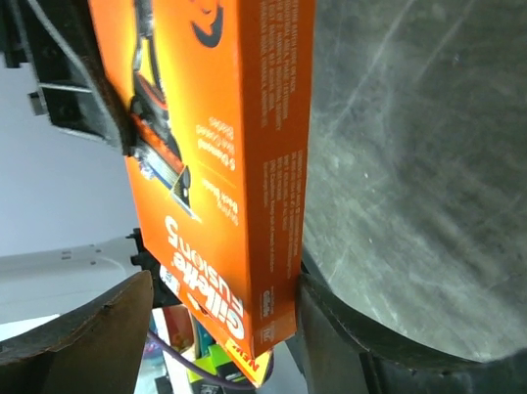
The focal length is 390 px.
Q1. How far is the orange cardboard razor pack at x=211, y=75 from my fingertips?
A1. 8cm

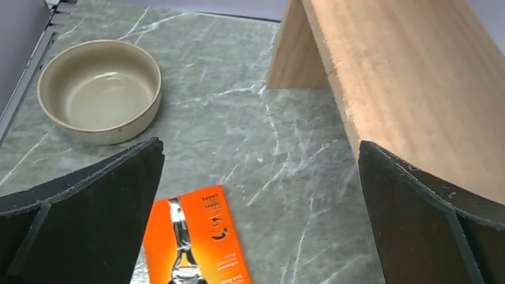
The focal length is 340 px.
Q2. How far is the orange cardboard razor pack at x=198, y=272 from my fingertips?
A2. 28cm

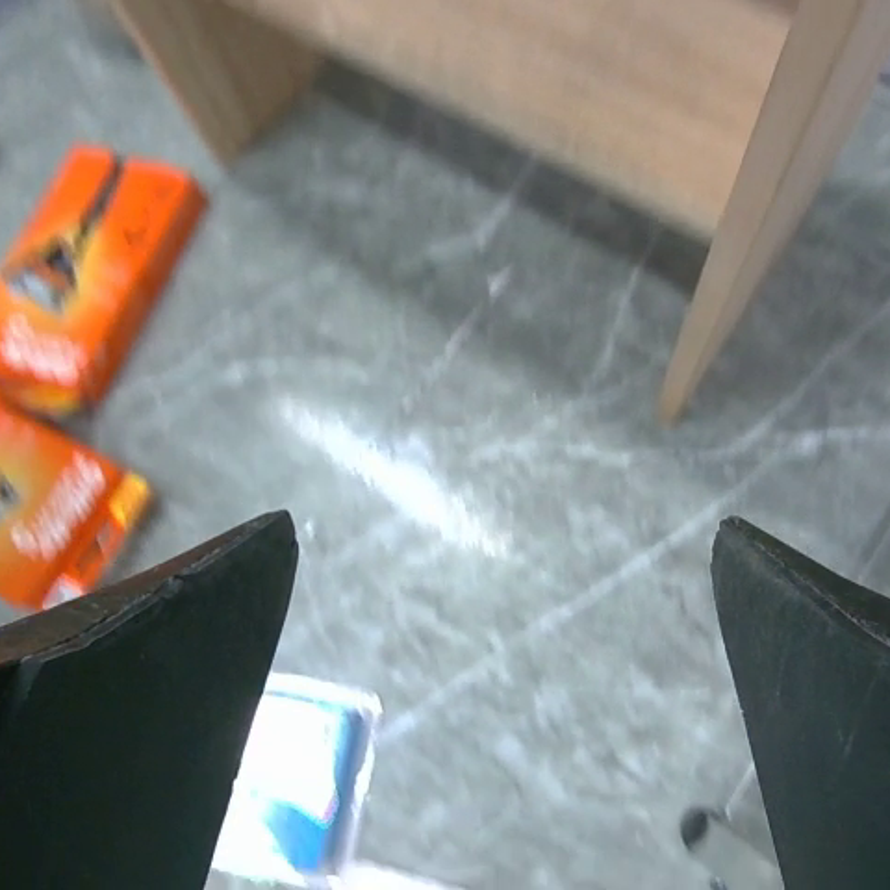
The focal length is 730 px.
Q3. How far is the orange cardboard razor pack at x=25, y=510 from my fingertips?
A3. 43cm

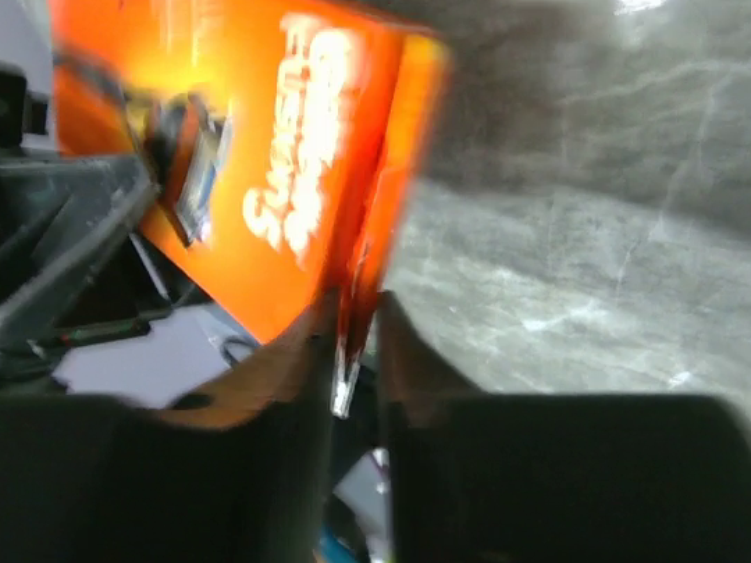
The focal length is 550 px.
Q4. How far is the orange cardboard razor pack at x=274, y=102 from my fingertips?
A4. 6cm

